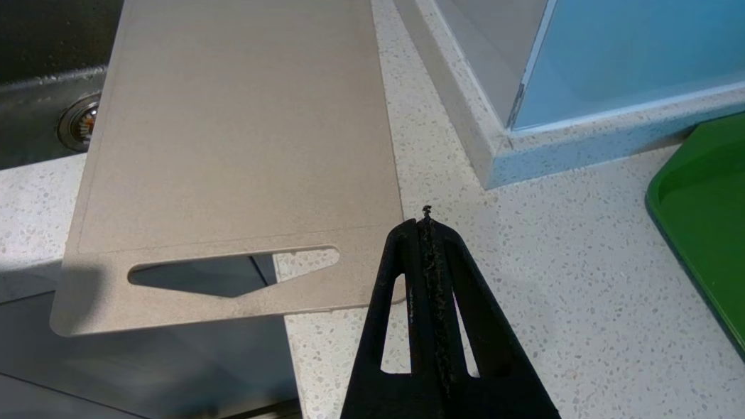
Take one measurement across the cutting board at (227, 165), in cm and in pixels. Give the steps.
True span ≈ 22.9 cm
Edges: (86, 165), (394, 165)
Span in pixels = 394 − 86 = 308 px
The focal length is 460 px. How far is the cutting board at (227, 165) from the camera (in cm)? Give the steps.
Distance from the camera = focal length × true span / span in pixels = 460 × 22.9 / 308 = 34.2 cm
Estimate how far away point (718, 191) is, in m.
0.348
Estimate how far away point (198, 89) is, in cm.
36.6
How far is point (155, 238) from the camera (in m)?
0.311
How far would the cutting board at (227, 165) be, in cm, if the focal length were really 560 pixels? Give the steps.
Distance from the camera = focal length × true span / span in pixels = 560 × 22.9 / 308 = 41.6 cm
